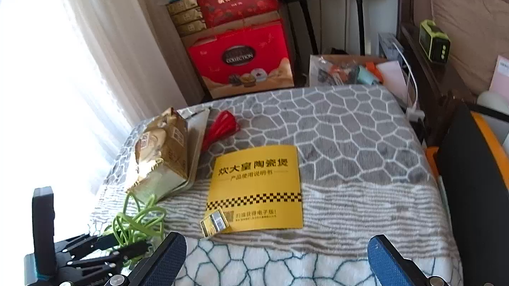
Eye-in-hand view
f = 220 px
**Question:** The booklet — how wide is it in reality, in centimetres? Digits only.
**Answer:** 12.2

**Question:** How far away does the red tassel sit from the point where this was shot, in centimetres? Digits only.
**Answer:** 34.2

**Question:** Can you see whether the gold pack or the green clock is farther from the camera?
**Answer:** green clock

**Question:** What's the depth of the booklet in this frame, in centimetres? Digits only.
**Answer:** 26.2

